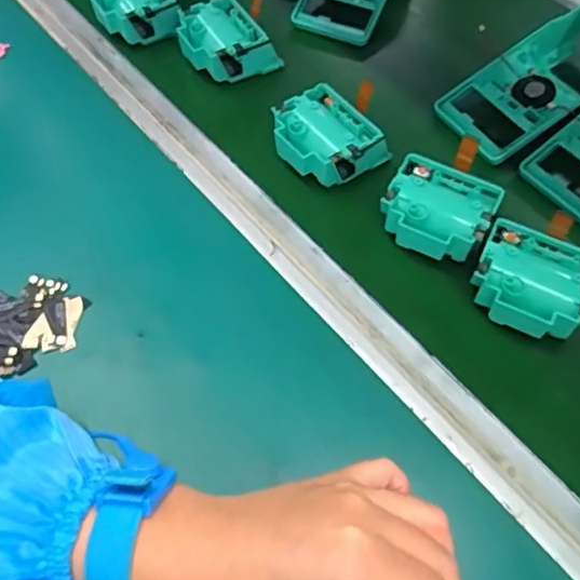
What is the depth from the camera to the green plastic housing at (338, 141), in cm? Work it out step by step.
Edges: (280, 158), (365, 116)
Physical size across the view ≈ 7.5 cm
Apparent size = √((365 - 280)² + (158 - 116)²) = 95 px
Focal length ≈ 630 px
Distance from the camera = focal length × physical size / apparent size = 630 × 7.5 / 95 = 49.7 cm
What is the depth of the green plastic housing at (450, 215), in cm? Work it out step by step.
Edges: (387, 186), (490, 227)
Physical size across the view ≈ 7.9 cm
Apparent size = √((490 - 387)² + (227 - 186)²) = 111 px
Distance from the camera = focal length × physical size / apparent size = 630 × 7.9 / 111 = 44.8 cm
